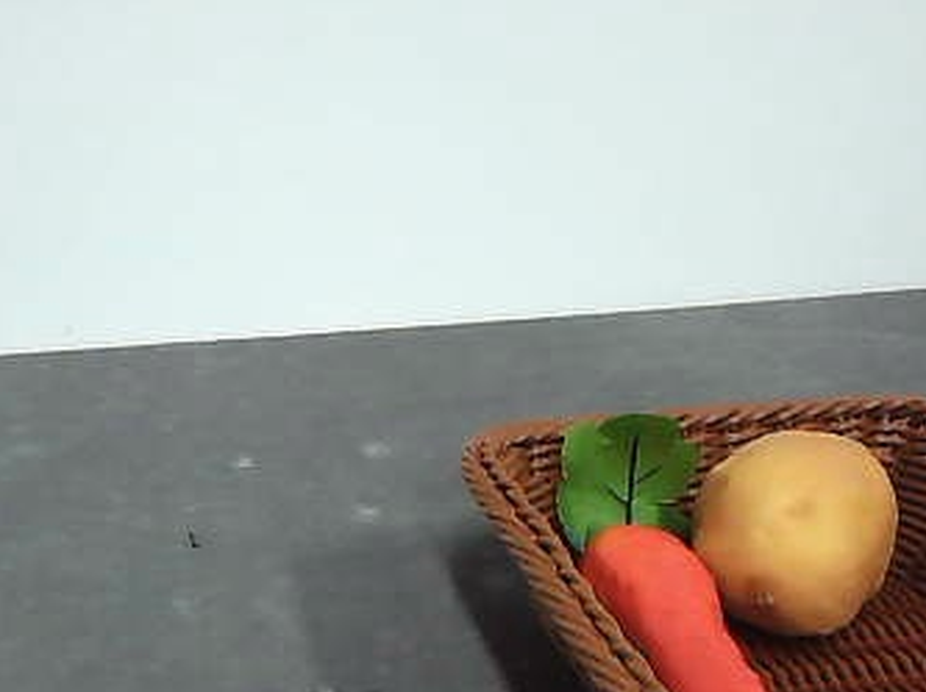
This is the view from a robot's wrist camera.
<question>If the round tan potato slid into the carrot, which way would the carrot get knocked from the camera's view, right or left?</question>
<answer>left</answer>
<question>If image x increased to the left instead, would the x of the carrot minus the x of the round tan potato be positive or negative?</question>
<answer>positive</answer>
